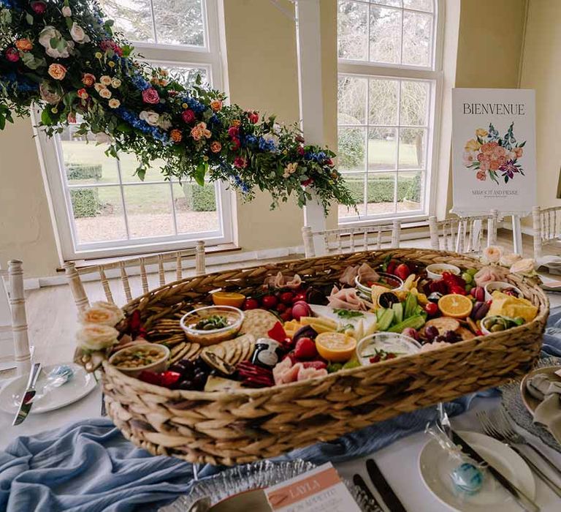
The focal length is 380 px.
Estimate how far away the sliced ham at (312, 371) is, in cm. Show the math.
Endpoints: (297, 373), (327, 371)
Real size ≈ 4.0 cm
Size in the image = √((327 - 297)² + (373 - 371)²) = 30 px
Depth = focal length × real size / size in the image = 380 × 4.0 / 30 = 50.7 cm
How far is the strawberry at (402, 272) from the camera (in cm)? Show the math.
Endpoints: (396, 266), (409, 275)
Real size ≈ 4.1 cm
Size in the image = √((409 - 396)² + (275 - 266)²) = 16 px
Depth = focal length × real size / size in the image = 380 × 4.1 / 16 = 97.4 cm
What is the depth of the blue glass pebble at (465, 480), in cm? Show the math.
Endpoints: (467, 462), (467, 495)
Real size ≈ 4.4 cm
Size in the image = 495 - 462 = 33 px
Depth = focal length × real size / size in the image = 380 × 4.4 / 33 = 50.7 cm
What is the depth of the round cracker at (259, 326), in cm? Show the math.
Endpoints: (243, 321), (279, 321)
Real size ≈ 7.4 cm
Size in the image = 279 - 243 = 36 px
Depth = focal length × real size / size in the image = 380 × 7.4 / 36 = 78.1 cm
